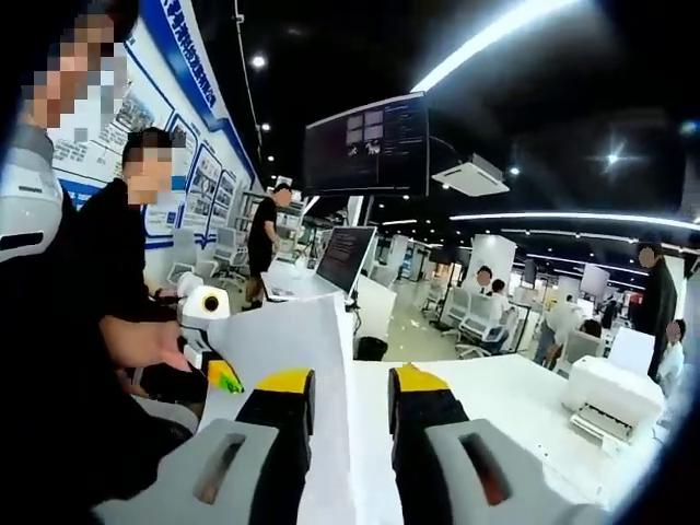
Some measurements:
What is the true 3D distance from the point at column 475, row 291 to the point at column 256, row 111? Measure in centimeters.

439.8 cm

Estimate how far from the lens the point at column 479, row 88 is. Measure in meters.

1.483 m

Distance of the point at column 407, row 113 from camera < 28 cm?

no

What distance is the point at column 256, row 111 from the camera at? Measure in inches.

110.1 in

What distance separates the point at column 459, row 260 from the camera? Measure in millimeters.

4628 mm

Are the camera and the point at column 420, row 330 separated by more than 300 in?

no

